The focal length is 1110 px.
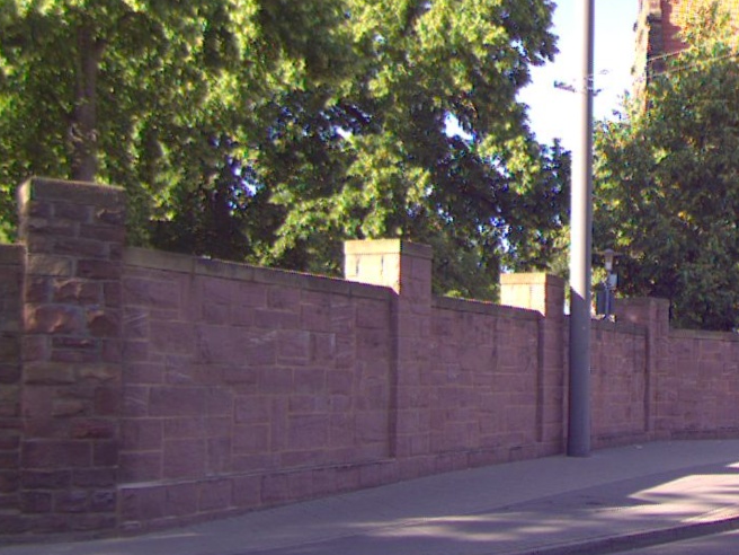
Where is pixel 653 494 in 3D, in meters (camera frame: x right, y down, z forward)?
(3.02, 2.22, 11.44)

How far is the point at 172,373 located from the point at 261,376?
1200mm

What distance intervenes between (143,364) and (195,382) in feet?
2.14

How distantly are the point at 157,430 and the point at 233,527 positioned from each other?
111 cm

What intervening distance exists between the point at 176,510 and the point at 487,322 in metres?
6.32

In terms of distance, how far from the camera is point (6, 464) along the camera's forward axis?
9.36 meters

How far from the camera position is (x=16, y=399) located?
9400 millimetres

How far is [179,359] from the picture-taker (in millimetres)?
10290

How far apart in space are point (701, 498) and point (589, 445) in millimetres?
5689

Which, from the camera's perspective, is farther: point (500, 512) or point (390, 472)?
point (390, 472)

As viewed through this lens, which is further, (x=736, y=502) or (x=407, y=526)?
(x=736, y=502)

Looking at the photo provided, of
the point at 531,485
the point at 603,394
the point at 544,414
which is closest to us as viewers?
the point at 531,485

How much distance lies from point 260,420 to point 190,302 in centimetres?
142

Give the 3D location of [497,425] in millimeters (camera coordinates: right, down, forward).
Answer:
(1795, 1991, 15471)

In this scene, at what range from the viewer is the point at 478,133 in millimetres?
32661

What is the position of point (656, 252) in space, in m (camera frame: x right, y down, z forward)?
(6.62, -0.62, 25.20)

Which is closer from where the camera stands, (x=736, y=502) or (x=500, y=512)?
(x=500, y=512)

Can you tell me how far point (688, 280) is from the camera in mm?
24154

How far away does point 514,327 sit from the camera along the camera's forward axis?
16.0 meters

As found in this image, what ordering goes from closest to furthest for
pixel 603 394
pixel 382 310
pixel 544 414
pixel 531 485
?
pixel 531 485
pixel 382 310
pixel 544 414
pixel 603 394

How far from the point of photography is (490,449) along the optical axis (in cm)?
1508

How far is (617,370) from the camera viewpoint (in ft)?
63.8

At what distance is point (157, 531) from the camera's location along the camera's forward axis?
9.30m
